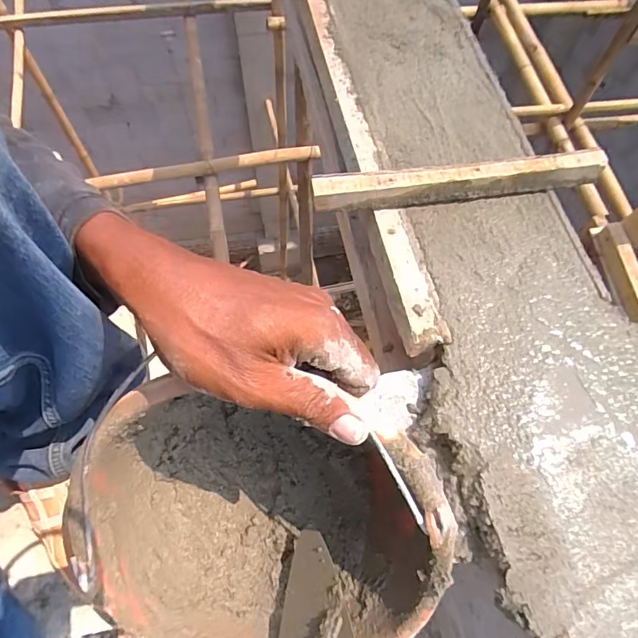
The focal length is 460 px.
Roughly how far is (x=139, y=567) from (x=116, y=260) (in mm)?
244

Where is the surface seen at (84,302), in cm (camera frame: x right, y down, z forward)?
(-11.7, -0.8, 22.8)

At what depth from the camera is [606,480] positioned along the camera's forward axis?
1.431 feet

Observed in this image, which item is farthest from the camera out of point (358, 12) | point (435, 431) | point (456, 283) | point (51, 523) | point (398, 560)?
point (358, 12)

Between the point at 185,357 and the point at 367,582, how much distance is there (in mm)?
250

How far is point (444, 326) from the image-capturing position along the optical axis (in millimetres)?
503

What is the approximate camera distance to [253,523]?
0.400 m

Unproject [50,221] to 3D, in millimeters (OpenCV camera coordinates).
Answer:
(-118, -43, 201)

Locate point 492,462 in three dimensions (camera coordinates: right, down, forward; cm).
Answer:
(17.0, 14.0, 44.4)

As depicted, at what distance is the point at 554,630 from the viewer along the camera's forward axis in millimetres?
389

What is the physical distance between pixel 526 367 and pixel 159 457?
0.372 m

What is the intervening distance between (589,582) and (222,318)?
414 millimetres

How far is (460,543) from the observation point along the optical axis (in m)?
0.445

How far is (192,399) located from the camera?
1.130 feet

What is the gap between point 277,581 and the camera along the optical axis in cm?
37.6

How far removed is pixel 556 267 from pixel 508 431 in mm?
211

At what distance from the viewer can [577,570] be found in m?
0.408

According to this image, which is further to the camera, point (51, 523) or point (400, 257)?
point (400, 257)

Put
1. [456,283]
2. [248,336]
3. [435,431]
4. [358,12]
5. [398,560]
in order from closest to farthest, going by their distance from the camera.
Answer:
[248,336] < [398,560] < [435,431] < [456,283] < [358,12]

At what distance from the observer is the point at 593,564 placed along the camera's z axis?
41.0cm

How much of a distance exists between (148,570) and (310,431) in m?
0.164

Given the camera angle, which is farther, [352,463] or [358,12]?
[358,12]
